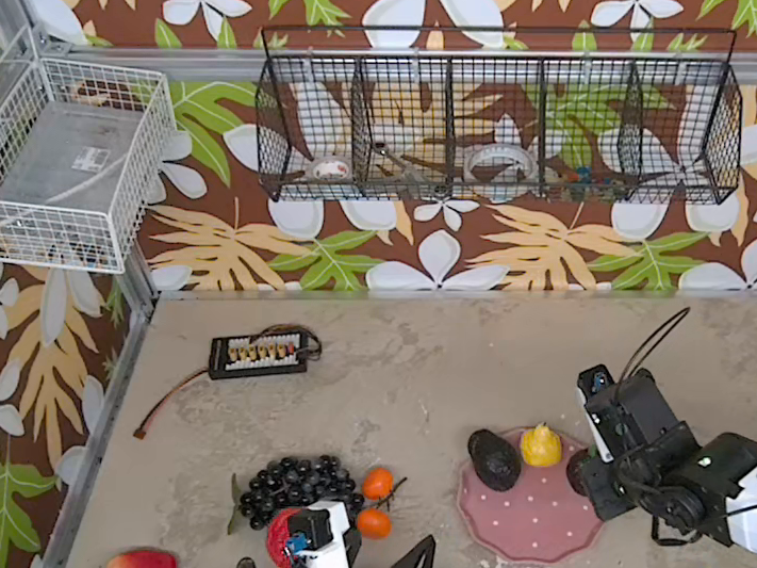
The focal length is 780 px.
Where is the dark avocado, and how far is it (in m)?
(498, 465), 0.964 m
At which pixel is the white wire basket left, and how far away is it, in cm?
(54, 162), 86.3 cm
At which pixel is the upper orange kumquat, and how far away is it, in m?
(378, 484), 0.977 m
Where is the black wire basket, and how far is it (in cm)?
(388, 115), 98.7 cm
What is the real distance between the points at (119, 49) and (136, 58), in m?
0.031
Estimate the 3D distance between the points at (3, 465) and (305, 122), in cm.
54.7
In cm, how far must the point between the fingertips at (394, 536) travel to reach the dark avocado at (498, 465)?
20.5
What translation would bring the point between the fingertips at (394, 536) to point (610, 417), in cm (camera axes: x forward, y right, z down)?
-12.1, 20.2, -12.9
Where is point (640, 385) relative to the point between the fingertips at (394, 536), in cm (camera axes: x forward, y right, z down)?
-13.5, 22.5, -15.7
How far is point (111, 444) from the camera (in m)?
1.069
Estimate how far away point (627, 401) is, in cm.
66.0
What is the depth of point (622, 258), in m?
1.215
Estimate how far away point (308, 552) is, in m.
0.675
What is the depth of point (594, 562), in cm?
94.6
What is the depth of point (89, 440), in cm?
110.8
